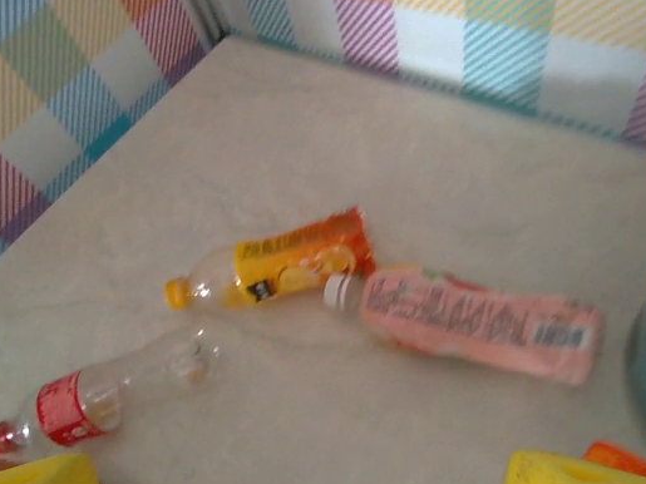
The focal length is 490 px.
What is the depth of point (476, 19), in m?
0.493
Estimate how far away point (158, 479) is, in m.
0.431
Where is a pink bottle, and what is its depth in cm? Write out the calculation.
Location: (429, 312)
Opposite edges: (325, 289), (597, 347)
Size in pixels = sqrt((597 - 325)**2 + (347 - 289)**2) = 278 px
True size ~ 20.4 cm
Distance = focal length * true size / size in pixels = 490 * 20.4 / 278 = 36.0 cm
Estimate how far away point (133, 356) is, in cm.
44.8
